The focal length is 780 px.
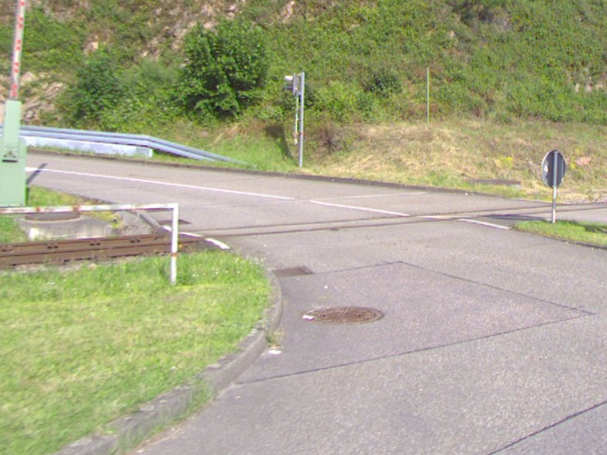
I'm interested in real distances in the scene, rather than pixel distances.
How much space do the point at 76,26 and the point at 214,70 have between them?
939 cm

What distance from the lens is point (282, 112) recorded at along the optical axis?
26499 millimetres

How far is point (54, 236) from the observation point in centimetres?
1376

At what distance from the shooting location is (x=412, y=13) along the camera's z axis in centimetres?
3034

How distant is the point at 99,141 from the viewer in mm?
27189

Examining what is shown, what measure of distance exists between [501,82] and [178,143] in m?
11.7

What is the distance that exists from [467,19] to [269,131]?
1020cm

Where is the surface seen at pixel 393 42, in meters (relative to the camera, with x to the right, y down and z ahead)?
(3.47, -6.91, 29.72)

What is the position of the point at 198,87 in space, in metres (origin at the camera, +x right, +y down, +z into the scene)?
(-3.36, -4.39, 25.88)

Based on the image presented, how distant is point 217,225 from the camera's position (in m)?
13.8

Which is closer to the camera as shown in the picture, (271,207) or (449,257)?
(449,257)

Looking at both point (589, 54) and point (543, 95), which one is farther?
point (589, 54)

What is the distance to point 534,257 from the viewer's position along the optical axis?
31.3ft

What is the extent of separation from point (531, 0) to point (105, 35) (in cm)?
1770

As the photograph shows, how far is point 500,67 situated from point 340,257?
67.5 ft

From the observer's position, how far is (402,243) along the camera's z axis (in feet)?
36.1

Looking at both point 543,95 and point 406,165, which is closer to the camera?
point 406,165

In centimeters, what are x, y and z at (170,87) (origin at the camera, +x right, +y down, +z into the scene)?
(-451, -466, 2754)

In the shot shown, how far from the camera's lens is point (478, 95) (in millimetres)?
26630

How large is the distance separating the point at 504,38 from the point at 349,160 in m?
11.2

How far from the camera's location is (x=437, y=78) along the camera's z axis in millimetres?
27658

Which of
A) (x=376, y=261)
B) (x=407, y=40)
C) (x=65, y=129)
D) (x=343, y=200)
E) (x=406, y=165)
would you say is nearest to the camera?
(x=376, y=261)

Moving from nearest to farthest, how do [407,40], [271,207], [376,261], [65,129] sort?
[376,261]
[271,207]
[65,129]
[407,40]
